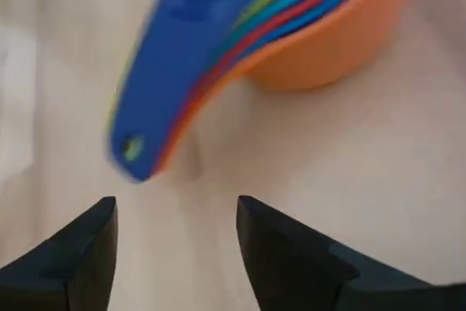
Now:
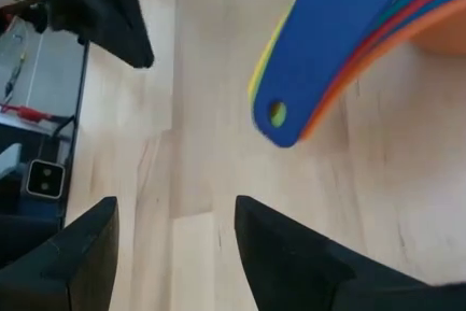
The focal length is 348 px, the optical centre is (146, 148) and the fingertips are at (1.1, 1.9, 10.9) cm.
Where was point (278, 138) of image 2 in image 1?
[134, 173]
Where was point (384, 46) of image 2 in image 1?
[223, 80]
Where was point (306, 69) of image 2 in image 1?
[157, 101]
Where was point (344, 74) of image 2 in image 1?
[190, 107]
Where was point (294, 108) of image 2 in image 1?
[150, 140]
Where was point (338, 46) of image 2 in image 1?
[184, 79]
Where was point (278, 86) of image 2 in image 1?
[133, 120]
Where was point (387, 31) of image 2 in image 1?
[224, 67]
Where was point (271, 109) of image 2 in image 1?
[125, 143]
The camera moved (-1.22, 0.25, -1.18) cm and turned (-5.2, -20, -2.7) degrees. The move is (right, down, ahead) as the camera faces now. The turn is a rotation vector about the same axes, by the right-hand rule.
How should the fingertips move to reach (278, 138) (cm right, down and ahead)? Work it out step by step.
Match in image 1: (134, 173)
Lens distortion: small, but the parallax is too slight for a reliable depth
Estimated depth: about 14.2 cm
Right of the camera = (x - centre x) * depth / focal length = (278 - 146) * 14.2 / 348 = 5.4 cm
Down from the camera = (y - centre y) * depth / focal length = (138 - 148) * 14.2 / 348 = -0.4 cm
Offset = (right, down, depth) - fingertips = (5.4, -0.4, 14.2) - (1.1, 1.9, 10.9) = (4.3, -2.3, 3.3) cm
Between the fingers? no
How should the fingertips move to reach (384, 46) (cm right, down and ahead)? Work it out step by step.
Match in image 1: (223, 80)
Lens distortion: small
Without the rotation = (223, 80) rotated by (5.2, 20, 2.7) degrees = (376, 40)
Parallax in x = 376 - 384 = -8 px, too small to triangulate
Estimated depth: about 11.9 cm
Right of the camera: about 8.3 cm
Down from the camera: about -3.5 cm
Offset = (right, down, depth) - fingertips = (8.3, -3.5, 11.9) - (1.1, 1.9, 10.9) = (7.2, -5.4, 1.0) cm
Between the fingers? no
